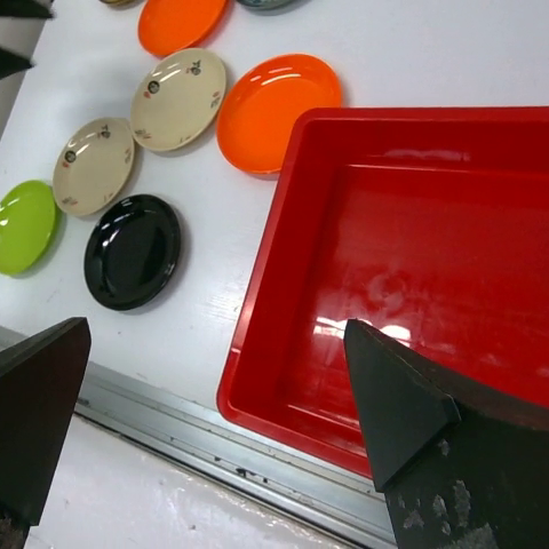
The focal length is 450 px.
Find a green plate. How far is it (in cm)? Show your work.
Pixel: (22, 228)
Opposite edges: (4, 274), (40, 181)
Size in pixels = sqrt((40 - 4)**2 + (274 - 181)**2) = 100 px
Actual size ~ 15.0 cm
Depth = focal length * actual size / size in pixels = 450 * 15.0 / 100 = 67.5 cm
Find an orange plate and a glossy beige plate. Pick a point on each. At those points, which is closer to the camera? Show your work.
Orange plate: pixel (263, 105), depth ~ 53.0 cm
Glossy beige plate: pixel (177, 102), depth ~ 60.0 cm
Compare the depths: 53.0 < 60.0
Answer: orange plate
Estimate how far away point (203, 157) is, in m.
0.559
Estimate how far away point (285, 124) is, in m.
0.510
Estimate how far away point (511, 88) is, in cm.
41.0
